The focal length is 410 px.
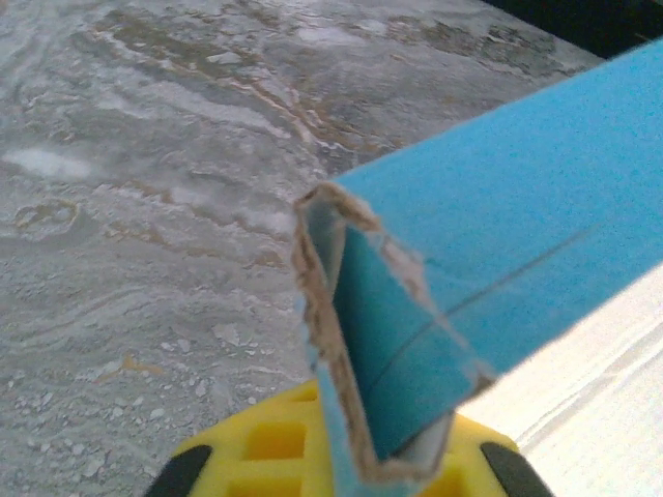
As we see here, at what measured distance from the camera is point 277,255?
17.0cm

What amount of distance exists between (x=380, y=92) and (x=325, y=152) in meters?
0.054

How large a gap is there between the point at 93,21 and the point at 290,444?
0.751 ft

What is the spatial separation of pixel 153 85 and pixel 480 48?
7.68 inches

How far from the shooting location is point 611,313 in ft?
0.626

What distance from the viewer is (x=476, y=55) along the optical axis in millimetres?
251

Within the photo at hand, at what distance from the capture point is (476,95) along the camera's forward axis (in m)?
0.235

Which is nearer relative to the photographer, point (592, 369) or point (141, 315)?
point (141, 315)

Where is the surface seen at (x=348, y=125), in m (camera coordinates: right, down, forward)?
(0.006, -0.063, 0.207)

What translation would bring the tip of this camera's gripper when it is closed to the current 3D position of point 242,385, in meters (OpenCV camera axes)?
(-0.035, 0.014, 0.053)

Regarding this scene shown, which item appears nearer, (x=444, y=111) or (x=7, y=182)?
(x=7, y=182)

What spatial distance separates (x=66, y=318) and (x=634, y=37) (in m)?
0.351

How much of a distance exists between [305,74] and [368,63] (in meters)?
0.039

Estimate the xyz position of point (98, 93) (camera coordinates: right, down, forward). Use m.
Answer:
(-0.110, -0.072, 0.185)

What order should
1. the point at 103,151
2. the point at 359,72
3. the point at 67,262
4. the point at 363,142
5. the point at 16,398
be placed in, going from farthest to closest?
the point at 359,72 > the point at 363,142 > the point at 103,151 > the point at 67,262 > the point at 16,398

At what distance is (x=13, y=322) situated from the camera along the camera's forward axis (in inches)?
5.50

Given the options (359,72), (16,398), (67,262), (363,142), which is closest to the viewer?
(16,398)

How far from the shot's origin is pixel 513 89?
0.803ft

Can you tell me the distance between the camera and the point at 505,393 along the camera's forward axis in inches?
6.46

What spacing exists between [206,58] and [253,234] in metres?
0.103

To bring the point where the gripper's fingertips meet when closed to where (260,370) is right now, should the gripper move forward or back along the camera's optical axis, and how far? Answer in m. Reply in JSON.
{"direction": "forward", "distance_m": 0.057}

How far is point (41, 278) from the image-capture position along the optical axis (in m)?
0.148

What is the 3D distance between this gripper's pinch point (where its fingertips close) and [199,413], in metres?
0.071

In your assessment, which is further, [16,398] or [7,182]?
[7,182]

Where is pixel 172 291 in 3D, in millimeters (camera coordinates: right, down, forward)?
(-63, 16, 155)

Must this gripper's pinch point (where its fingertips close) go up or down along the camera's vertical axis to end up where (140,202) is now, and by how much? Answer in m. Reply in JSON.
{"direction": "up", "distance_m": 0.054}

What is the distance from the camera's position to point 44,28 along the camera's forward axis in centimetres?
19.4
